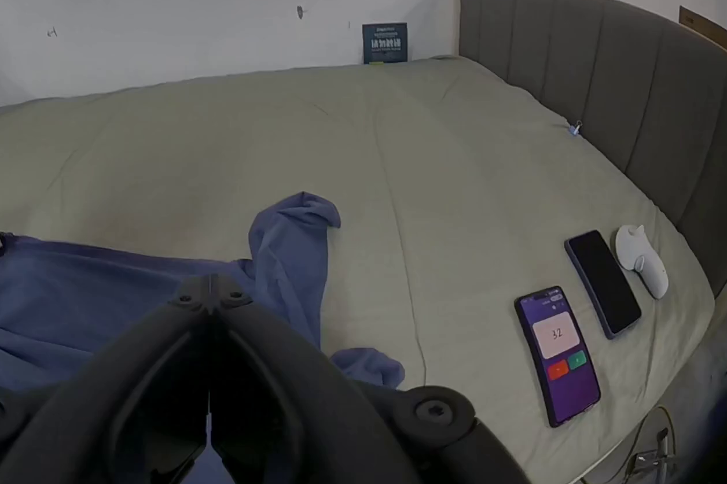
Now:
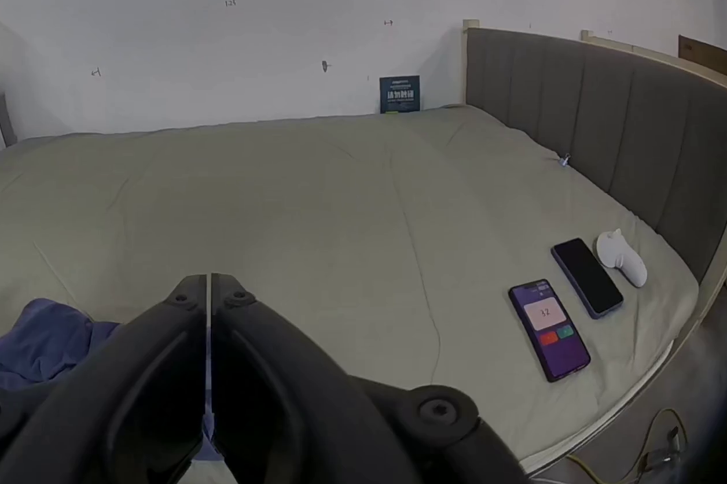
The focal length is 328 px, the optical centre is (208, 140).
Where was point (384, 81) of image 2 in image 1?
[367, 28]
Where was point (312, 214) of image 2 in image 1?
[277, 191]
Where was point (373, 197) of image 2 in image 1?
[353, 168]
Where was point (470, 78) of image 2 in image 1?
[464, 27]
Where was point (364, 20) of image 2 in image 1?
out of view
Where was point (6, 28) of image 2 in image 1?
out of view
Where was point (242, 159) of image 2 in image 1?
[202, 122]
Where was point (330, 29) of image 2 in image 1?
out of view
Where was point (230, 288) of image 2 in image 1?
on the gripper
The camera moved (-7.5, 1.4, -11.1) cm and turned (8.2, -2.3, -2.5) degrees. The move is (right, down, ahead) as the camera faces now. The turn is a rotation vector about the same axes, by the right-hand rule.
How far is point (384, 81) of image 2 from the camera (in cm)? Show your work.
In image 1: (367, 28)
Lens distortion: too large to triangulate
Depth ≈ 117.6 cm
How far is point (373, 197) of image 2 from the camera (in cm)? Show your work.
In image 1: (353, 168)
Lens distortion: too large to triangulate
Depth ≈ 59.8 cm
